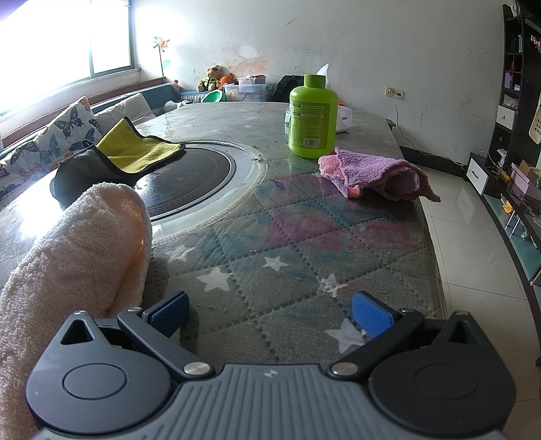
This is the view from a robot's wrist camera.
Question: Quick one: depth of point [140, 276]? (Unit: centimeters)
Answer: 15.9cm.

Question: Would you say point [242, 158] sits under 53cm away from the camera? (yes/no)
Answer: Yes.

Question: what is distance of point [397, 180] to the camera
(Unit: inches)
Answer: 8.9in.

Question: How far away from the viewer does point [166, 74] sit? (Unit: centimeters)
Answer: 240.1cm.

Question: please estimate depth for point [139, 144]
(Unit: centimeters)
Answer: 42.0cm.

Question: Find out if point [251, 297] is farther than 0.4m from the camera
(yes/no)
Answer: No.

